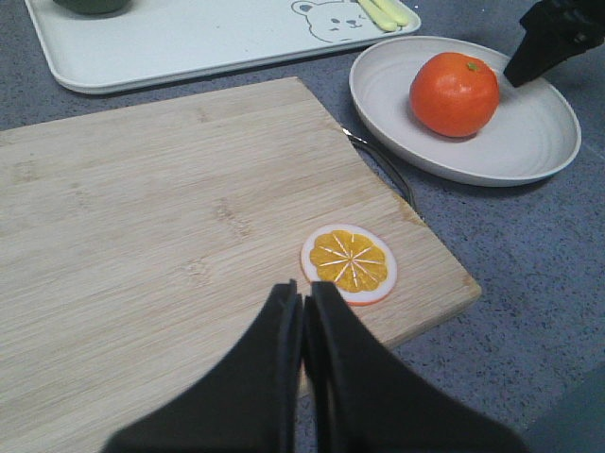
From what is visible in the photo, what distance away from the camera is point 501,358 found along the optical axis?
0.267 m

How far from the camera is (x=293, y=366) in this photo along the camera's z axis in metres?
0.093

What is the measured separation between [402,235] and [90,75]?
28.5 centimetres

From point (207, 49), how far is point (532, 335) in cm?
35.7

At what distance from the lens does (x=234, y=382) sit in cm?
7.3

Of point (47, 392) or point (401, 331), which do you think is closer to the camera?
point (47, 392)

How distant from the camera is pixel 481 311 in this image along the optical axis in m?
0.287

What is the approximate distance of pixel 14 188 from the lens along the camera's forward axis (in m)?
0.285

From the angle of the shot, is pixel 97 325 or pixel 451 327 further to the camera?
pixel 451 327

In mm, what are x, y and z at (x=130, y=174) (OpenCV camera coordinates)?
(-114, -21, 308)

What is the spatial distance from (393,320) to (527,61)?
0.936 ft

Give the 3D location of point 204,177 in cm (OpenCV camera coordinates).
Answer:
(-6.7, -1.9, 31.4)

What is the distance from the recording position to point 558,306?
29.7cm

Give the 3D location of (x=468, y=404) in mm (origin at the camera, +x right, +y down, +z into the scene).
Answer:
(87, 104, 245)

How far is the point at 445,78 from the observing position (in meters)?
0.370

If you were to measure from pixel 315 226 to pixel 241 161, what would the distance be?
0.246 ft

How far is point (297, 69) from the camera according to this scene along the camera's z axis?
1.448 ft

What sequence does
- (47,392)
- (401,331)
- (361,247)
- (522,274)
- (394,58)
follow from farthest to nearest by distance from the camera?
(394,58)
(522,274)
(361,247)
(401,331)
(47,392)

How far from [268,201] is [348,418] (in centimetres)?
24.7

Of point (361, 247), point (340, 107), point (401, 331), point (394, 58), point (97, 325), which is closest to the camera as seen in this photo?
point (97, 325)

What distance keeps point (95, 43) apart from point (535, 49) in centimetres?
38.7

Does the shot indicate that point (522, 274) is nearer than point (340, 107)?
Yes

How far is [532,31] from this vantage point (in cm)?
39.4
